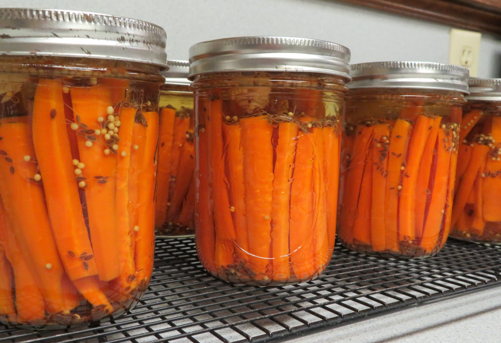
the silver metal lid seen at x=270, y=56 vs the pint mason jar seen at x=268, y=155 bigger: pint mason jar
the pint mason jar seen at x=268, y=155 - width (cm): 8.4
the carrot stick seen at x=60, y=180 aperture needed (cm): 1.5
the carrot stick seen at x=60, y=180 max extent (cm): 10.2
